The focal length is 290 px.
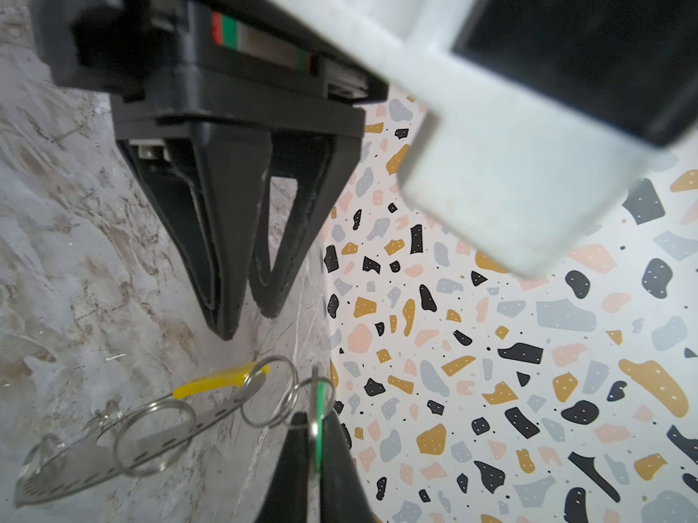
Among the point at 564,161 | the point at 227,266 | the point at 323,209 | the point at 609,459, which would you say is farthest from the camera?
the point at 609,459

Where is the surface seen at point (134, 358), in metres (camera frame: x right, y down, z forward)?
(-0.225, 0.095, 0.282)

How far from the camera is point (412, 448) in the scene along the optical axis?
566 mm

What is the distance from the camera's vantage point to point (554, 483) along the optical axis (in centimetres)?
47.7

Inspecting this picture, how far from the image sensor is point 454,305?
0.56m

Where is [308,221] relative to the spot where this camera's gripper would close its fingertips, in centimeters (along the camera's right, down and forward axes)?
(-0.4, -6.4, 2.0)

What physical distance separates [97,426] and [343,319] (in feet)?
1.51

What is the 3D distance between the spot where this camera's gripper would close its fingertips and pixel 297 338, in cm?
45.2

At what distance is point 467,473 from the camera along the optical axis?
1.723ft

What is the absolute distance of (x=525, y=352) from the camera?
0.51 m

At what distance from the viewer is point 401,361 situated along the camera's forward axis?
1.933 ft

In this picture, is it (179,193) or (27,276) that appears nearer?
(179,193)

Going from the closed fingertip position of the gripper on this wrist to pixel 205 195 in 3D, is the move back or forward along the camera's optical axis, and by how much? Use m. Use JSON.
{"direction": "back", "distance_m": 0.019}

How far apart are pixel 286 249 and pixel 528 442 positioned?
0.55m

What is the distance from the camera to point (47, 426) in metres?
0.22

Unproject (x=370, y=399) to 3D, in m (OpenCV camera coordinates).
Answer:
(0.040, 0.262, 0.608)

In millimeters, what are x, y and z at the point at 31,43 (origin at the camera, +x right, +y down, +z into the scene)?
(-295, -191, 236)

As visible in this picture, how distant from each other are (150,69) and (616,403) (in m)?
0.62

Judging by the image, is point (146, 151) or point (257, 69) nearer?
point (257, 69)

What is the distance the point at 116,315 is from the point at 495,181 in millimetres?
349

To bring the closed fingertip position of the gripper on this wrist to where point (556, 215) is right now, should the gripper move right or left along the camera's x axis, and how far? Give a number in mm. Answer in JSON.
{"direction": "right", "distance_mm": 43}

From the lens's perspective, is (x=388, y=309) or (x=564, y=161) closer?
(x=564, y=161)

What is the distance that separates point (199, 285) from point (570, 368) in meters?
0.56

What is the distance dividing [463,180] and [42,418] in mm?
346

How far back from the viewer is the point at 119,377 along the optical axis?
0.27 m

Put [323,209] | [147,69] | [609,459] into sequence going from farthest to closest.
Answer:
[609,459], [323,209], [147,69]

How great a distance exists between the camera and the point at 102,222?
10.68 inches
